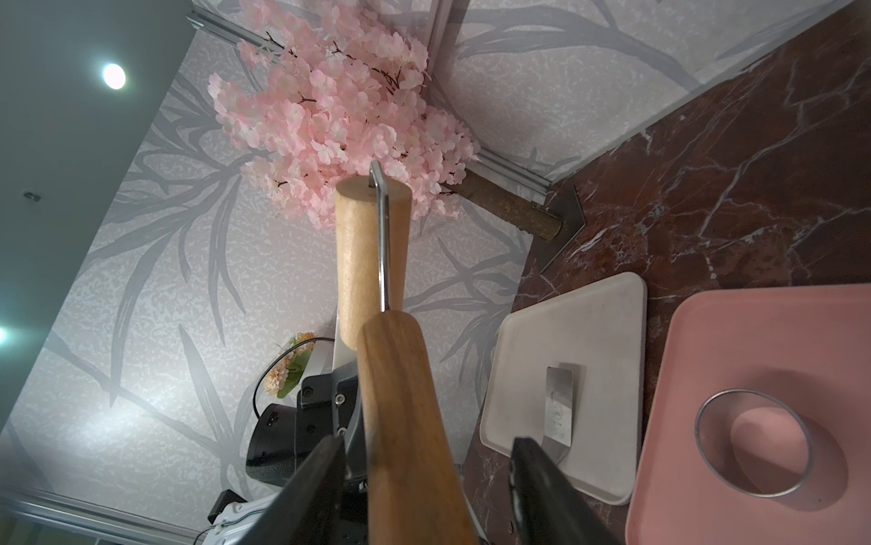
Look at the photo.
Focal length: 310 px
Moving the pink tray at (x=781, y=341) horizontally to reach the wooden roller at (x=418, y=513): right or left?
left
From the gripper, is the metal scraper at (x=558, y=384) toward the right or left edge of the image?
right
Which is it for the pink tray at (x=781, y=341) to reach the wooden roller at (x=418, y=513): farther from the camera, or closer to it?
closer
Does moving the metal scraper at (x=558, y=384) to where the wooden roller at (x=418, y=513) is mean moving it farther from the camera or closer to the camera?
closer
